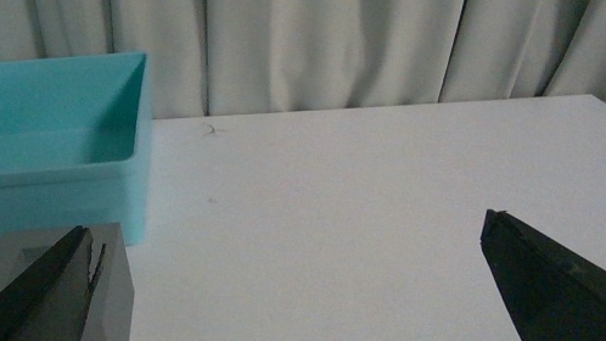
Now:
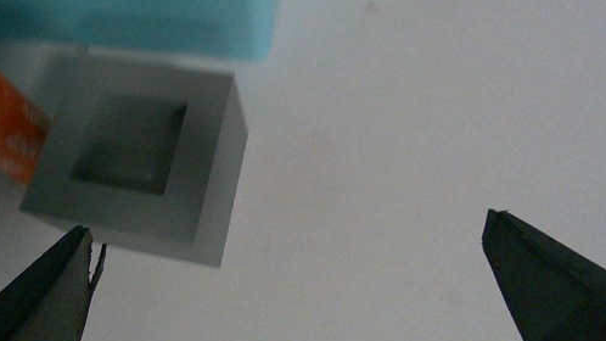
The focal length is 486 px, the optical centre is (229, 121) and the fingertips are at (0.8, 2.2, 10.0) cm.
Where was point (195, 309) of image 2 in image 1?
out of view
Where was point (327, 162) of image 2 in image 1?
[198, 298]
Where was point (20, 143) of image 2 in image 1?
out of view
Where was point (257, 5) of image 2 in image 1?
[131, 189]
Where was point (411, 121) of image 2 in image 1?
[253, 261]
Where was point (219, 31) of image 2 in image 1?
[104, 215]
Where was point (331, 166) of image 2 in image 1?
[201, 300]
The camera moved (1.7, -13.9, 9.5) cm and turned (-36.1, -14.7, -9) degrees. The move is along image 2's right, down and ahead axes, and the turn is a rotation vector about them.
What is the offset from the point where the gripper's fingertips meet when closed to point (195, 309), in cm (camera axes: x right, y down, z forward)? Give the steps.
In image 1: out of view, so can't triangulate
Depth ~ 28.5 cm
Right of the camera = (x - centre x) * depth / focal length = (195 - 229) * 28.5 / 486 = -2.0 cm
Down from the camera = (y - centre y) * depth / focal length = (309 - 121) * 28.5 / 486 = 11.0 cm
From the fingertips = (right, down, depth) - fingertips = (-2.0, 11.0, 28.5) - (0.8, 2.2, 10.0) = (-2.8, 8.8, 18.5) cm
Between the fingers? no
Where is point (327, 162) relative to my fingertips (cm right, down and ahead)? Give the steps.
In image 1: (198, 298)
Lens distortion: small
Corrected for the turn = (198, 298) rotated by (36.1, 14.7, 9) degrees = (325, -16)
Disparity in y = -16 - 162 = -178 px
Pixels from centre = -16 - 121 = -137 px
Depth = (focal length * move down - pixels from centre * move ahead) / disparity = (486 * (-13.9) - (-137) * 9.5) / (-178) = (-6755.4 - (-1301.5)) / (-178) = -5453.9 / (-178) = 30.6 cm
Right of the camera = (x - centre x) * depth / focal length = (327 - 229) * 30.6 / 486 = 6.2 cm
Down from the camera = (y - centre y) * depth / focal length = (162 - 121) * 30.6 / 486 = 2.6 cm
From the fingertips = (right, down, depth) - fingertips = (6.2, 2.6, 30.6) - (0.8, 2.2, 10.0) = (5.4, 0.4, 20.6) cm
Between the fingers? no
